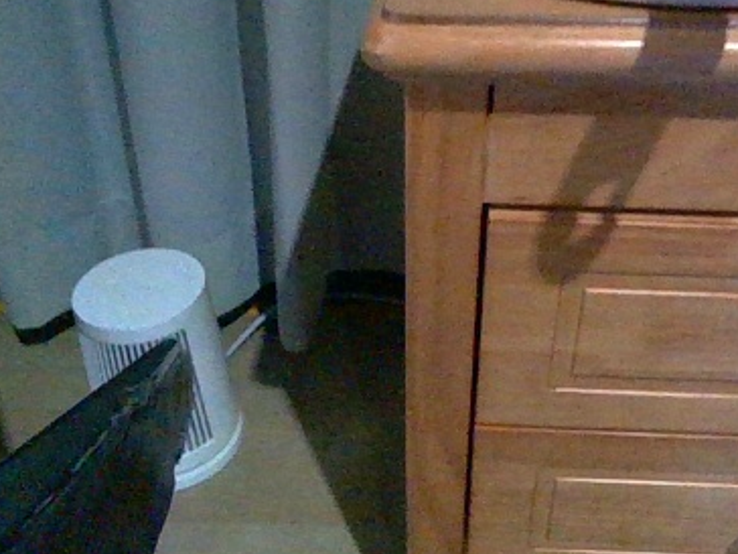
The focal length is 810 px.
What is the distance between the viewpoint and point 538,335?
0.41 metres

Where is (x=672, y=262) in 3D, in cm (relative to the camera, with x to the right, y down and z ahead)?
(14.4, -0.7, 37.4)

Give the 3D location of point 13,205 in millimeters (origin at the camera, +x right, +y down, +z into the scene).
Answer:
(-333, -68, 785)

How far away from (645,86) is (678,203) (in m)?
0.07

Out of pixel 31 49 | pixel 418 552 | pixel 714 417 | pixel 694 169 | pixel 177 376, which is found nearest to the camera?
pixel 177 376

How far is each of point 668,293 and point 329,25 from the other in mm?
438

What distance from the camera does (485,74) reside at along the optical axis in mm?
318

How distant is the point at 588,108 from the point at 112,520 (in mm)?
287

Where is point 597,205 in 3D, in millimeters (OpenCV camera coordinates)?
(104, -32, 361)

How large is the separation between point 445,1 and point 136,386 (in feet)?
0.94

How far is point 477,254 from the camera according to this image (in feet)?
1.26

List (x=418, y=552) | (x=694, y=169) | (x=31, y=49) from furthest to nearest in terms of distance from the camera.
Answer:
1. (x=31, y=49)
2. (x=418, y=552)
3. (x=694, y=169)

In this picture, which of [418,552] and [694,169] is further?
[418,552]

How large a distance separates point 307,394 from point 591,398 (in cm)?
43.6

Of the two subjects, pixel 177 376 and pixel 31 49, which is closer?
pixel 177 376

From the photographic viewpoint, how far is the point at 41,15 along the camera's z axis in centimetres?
71.2

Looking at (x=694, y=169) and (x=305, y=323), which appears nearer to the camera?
(x=694, y=169)

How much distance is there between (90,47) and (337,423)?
1.378 ft

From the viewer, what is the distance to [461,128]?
342 millimetres

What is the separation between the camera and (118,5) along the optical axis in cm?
69.4

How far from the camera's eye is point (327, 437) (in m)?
0.78

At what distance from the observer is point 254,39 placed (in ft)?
2.38

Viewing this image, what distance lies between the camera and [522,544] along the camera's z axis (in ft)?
1.72
